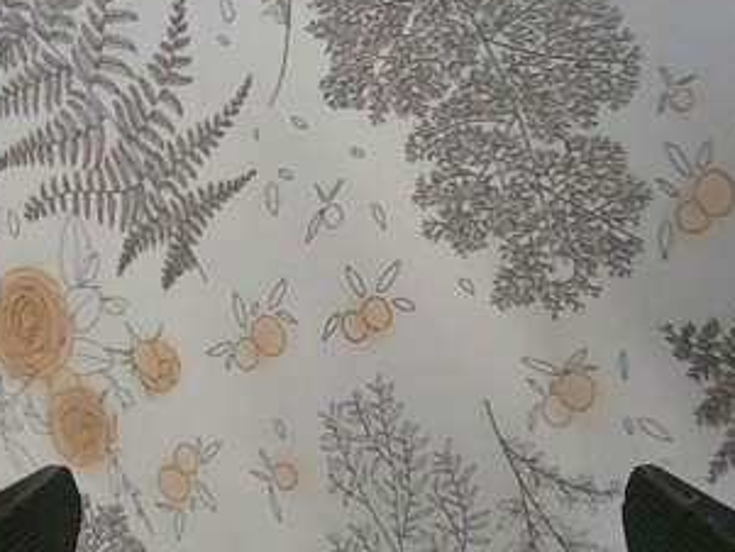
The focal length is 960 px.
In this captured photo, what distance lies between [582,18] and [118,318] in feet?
0.560

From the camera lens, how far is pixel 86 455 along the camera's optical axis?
322mm

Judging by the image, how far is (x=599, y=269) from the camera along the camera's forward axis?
0.249 metres

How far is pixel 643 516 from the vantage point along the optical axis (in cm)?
13.9

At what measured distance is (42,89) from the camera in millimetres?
330

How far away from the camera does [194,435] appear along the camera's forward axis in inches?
11.91

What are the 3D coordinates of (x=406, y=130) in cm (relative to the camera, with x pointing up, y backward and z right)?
(4.0, -27.2, 1.1)

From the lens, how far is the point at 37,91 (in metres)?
0.331

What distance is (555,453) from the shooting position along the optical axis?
25.2cm

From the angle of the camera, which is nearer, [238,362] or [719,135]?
[719,135]

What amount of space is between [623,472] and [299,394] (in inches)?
3.83

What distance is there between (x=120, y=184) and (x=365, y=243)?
90 millimetres

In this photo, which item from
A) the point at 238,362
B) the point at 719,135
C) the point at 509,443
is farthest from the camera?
the point at 238,362

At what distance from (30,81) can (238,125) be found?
8.7 cm

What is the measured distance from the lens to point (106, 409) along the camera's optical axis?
318 mm

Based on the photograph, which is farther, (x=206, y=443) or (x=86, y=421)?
(x=86, y=421)

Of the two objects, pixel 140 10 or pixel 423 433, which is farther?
pixel 140 10

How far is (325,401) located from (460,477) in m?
0.046

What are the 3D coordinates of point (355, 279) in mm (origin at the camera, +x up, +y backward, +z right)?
(-2, -278, -4)

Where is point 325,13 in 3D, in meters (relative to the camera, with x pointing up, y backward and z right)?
(0.075, -0.283, -0.012)

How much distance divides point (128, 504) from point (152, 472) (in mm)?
16

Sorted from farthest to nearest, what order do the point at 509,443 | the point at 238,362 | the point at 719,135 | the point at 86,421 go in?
the point at 86,421, the point at 238,362, the point at 509,443, the point at 719,135

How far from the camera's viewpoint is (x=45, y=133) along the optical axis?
32.9 centimetres
